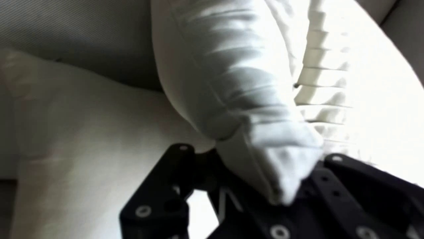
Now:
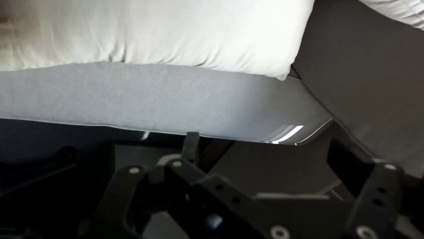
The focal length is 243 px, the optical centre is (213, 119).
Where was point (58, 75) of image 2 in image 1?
out of view
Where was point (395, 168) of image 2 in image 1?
on the gripper
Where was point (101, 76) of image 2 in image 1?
out of view
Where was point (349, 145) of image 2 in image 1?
on the gripper
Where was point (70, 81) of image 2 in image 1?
out of view
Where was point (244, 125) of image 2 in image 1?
out of view
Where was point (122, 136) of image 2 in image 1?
out of view
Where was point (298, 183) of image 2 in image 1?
out of view
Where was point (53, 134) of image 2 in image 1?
out of view
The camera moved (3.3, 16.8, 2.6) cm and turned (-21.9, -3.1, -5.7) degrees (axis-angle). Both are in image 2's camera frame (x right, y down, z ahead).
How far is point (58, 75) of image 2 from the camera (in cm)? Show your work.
In image 1: out of view, so can't triangulate
Depth ≈ 36.9 cm
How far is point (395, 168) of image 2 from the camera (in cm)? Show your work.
In image 1: it moves with the camera, so can't triangulate
Depth ≈ 11.4 cm
